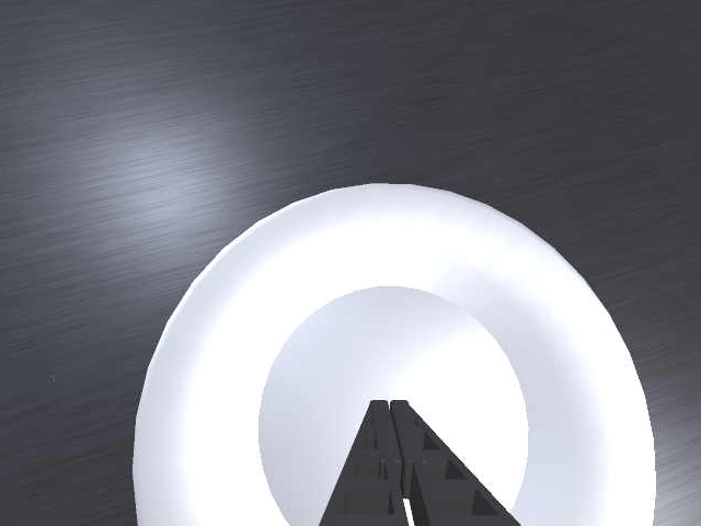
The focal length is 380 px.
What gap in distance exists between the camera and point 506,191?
0.779 feet

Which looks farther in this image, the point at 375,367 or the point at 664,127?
the point at 664,127

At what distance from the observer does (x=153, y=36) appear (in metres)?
0.218

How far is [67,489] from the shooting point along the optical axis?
0.163 meters

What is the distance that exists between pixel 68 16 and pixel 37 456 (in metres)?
0.239

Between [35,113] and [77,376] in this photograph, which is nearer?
[77,376]

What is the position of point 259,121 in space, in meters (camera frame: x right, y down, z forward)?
(-0.054, -0.082, 0.219)

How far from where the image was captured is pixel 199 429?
0.547 ft

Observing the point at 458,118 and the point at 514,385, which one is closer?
the point at 514,385

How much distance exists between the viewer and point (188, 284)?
0.192 metres

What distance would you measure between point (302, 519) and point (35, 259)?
0.598 ft

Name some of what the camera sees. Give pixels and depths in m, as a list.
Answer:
- plate (389, 330): 0.202 m

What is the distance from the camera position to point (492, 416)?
0.662 feet

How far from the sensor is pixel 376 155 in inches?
8.95

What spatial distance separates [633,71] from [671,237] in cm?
11.5

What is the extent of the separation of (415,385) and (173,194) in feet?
0.534

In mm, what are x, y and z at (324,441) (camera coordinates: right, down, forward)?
(-13, 86, 184)

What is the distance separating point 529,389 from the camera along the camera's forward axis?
8.16 inches
